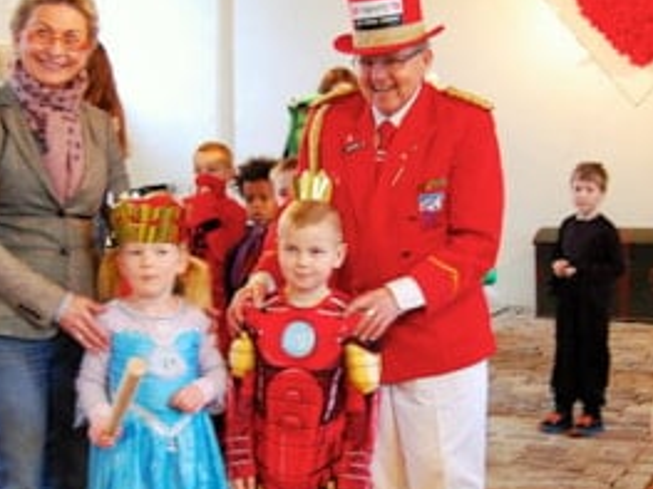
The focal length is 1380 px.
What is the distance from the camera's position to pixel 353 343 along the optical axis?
10.3ft

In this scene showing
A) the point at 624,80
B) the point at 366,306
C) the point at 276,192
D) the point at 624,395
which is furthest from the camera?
the point at 624,80

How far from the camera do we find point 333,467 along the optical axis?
318cm

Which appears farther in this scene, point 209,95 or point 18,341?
point 209,95

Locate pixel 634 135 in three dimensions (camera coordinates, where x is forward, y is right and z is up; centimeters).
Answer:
(1119, 250, 89)

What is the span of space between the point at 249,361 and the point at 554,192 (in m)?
8.63

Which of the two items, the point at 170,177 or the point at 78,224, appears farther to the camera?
the point at 170,177

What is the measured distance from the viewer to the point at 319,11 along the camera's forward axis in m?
12.2

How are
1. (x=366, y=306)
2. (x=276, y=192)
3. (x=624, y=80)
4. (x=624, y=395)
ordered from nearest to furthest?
(x=366, y=306)
(x=276, y=192)
(x=624, y=395)
(x=624, y=80)

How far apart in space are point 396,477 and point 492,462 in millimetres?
2395

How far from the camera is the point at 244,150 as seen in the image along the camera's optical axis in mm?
12655

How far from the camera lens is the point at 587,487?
5.26m

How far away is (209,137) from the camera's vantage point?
1247cm

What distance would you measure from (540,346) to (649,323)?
5.33 feet

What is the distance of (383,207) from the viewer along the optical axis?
3.27 m

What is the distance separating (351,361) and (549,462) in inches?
110

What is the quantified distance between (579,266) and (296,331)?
3380 mm

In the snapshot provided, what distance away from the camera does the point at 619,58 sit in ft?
36.8

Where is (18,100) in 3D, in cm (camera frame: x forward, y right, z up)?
(322, -70, 33)

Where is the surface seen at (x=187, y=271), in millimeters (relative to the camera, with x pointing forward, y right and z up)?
(3349, -335, -67)

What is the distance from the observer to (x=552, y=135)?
11.5 metres

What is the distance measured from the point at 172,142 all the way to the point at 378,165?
9588mm

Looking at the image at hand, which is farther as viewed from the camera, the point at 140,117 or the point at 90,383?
the point at 140,117
